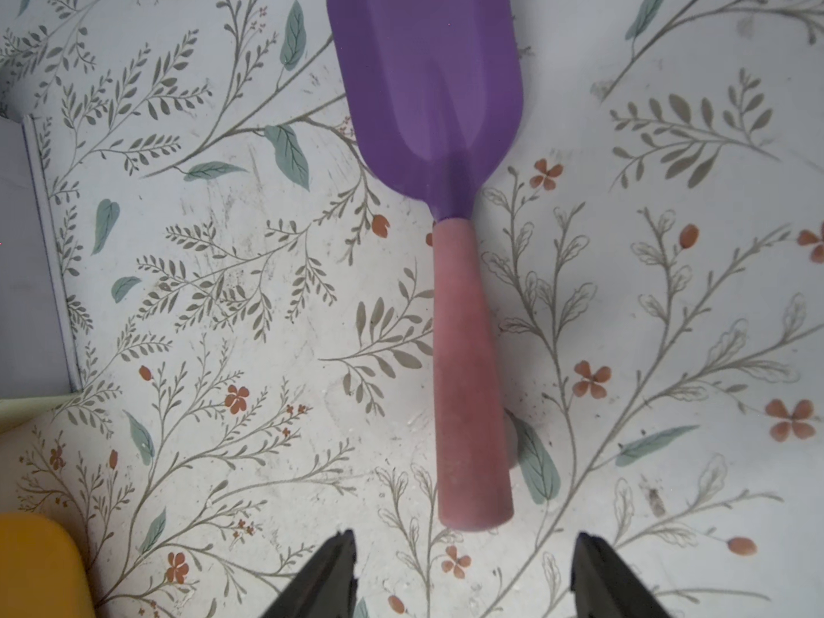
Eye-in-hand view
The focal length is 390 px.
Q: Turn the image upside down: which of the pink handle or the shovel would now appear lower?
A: The shovel
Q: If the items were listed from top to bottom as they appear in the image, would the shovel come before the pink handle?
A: Yes
